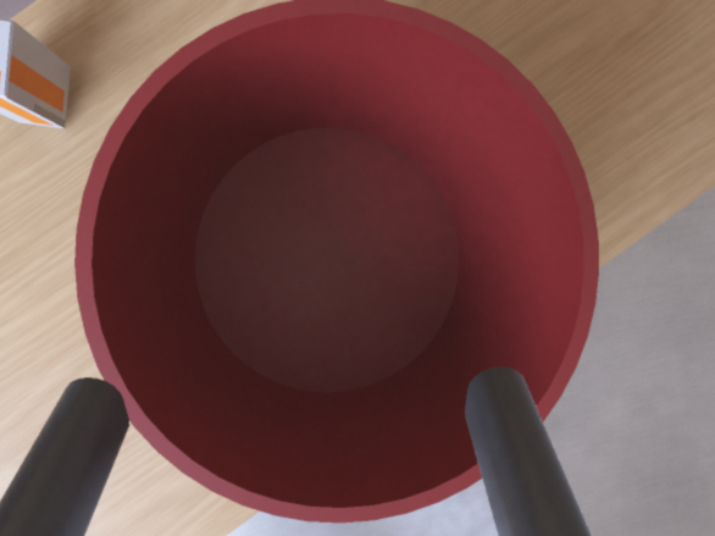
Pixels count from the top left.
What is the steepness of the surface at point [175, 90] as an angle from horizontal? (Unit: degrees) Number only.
89
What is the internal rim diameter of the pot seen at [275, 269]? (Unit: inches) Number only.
5.8
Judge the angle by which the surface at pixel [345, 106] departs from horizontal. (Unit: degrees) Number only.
80
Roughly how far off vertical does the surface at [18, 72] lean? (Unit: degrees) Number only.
0
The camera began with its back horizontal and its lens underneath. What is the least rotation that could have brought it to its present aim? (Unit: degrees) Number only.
6
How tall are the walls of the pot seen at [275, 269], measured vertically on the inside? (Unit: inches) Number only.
4.1
